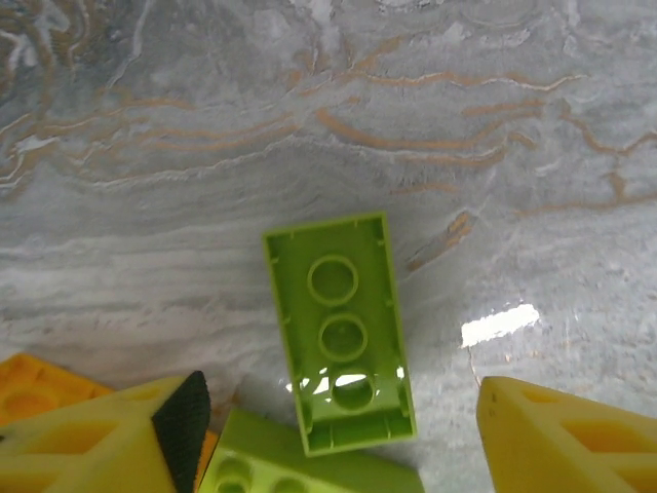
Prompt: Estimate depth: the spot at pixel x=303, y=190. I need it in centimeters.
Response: About 11.2 centimeters

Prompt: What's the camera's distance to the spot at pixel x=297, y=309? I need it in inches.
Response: About 4.2 inches

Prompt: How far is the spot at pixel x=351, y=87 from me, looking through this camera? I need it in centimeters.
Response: About 10.7 centimeters

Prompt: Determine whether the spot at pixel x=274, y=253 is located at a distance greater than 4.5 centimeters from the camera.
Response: Yep

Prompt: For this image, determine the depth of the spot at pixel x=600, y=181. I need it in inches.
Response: About 4.5 inches

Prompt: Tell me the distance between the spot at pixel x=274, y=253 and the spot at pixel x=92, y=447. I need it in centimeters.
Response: About 5.6 centimeters

